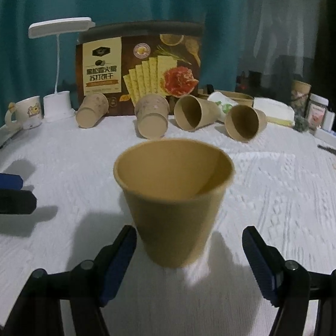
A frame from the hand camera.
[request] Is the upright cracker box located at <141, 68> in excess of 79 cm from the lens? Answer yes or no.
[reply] no
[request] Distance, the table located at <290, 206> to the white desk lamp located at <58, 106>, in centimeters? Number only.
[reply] 63.0
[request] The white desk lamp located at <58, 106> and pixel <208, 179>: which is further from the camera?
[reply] white desk lamp located at <58, 106>
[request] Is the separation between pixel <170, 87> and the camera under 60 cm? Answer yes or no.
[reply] yes
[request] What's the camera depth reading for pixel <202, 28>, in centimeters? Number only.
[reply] 35.8
